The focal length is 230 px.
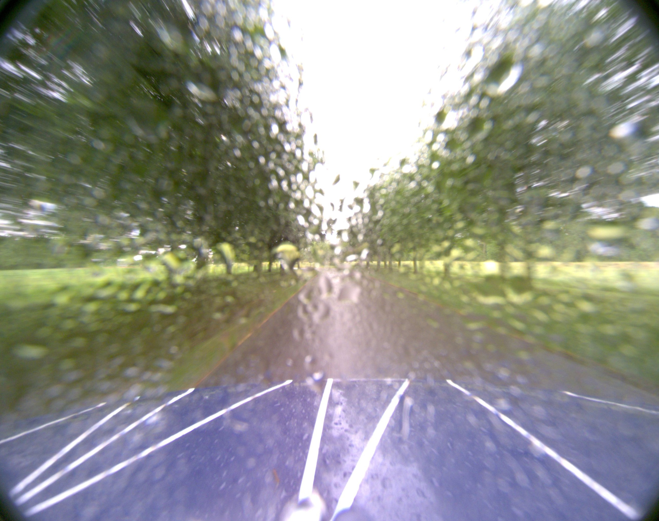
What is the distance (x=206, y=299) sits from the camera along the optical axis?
10636 millimetres

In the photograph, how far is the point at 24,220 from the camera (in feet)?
28.9

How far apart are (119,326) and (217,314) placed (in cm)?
276

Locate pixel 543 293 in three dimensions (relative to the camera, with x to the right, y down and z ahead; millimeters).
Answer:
(11878, 1707, 12902)

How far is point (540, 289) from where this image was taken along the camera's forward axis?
16.1m

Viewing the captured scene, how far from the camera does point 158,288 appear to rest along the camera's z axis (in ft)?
49.9

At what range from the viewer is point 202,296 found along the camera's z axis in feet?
34.3

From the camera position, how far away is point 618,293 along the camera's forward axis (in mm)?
13855

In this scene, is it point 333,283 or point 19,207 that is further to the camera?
point 333,283

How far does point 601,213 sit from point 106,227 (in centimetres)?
2620

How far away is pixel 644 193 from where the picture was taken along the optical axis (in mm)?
9707

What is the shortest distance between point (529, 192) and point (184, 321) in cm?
1868

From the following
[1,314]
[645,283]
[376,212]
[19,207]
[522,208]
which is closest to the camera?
[1,314]

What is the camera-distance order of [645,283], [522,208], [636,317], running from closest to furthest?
1. [636,317]
2. [522,208]
3. [645,283]

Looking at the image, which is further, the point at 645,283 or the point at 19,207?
the point at 645,283

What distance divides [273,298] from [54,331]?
803 cm

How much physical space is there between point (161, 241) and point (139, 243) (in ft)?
5.95

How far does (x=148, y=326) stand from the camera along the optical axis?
6792 millimetres

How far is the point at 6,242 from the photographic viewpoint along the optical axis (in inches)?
347

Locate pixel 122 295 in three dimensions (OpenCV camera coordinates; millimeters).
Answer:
(-11220, 1768, 12456)

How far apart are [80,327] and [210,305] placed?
388 cm

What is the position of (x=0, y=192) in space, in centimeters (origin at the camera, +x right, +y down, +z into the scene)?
(-1135, -242, 796)

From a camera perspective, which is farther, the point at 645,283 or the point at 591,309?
the point at 645,283
